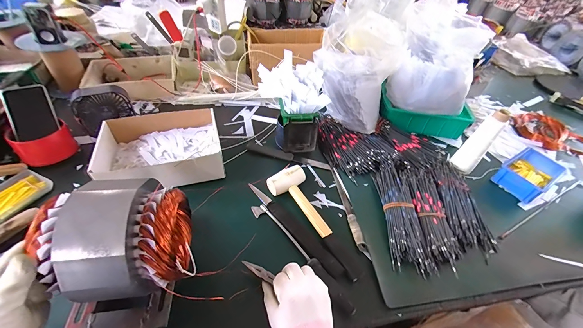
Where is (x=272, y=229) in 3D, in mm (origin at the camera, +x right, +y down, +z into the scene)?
(-38, 128, 502)

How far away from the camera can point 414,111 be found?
71.0 cm

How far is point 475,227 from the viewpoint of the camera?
0.522 meters

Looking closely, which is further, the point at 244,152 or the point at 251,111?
the point at 251,111

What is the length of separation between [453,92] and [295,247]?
0.541 metres

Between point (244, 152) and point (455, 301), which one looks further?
point (244, 152)

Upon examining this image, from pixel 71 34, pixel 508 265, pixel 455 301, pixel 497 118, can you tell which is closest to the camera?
pixel 455 301

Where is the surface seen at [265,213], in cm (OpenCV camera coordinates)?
(-5.4, 10.3, 53.1)

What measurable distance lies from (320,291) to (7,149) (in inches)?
29.24

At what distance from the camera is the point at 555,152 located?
75.1 cm

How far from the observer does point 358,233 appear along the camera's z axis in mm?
512

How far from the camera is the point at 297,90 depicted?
58.7cm

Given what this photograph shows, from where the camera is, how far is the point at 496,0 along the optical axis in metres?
1.586

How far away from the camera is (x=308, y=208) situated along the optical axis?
21.00 inches

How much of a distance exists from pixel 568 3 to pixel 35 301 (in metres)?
2.761

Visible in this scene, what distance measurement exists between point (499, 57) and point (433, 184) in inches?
40.38

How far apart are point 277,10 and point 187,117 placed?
917 millimetres

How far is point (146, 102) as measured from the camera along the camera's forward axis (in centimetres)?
78.2

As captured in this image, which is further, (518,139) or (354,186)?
(518,139)

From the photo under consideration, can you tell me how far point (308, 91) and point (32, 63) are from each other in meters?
0.816

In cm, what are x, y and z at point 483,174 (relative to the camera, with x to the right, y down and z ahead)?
(49.9, 2.8, 66.8)

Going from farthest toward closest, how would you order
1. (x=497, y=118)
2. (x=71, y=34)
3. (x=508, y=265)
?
1. (x=71, y=34)
2. (x=497, y=118)
3. (x=508, y=265)

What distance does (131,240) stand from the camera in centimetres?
30.1
